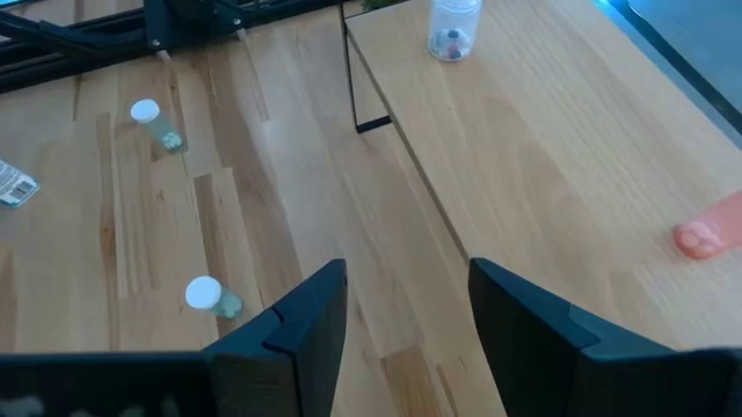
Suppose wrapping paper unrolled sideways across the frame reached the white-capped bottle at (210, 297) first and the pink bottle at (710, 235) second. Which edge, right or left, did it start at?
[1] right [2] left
2
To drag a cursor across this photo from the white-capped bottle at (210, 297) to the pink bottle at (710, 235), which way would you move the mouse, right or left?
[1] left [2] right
2
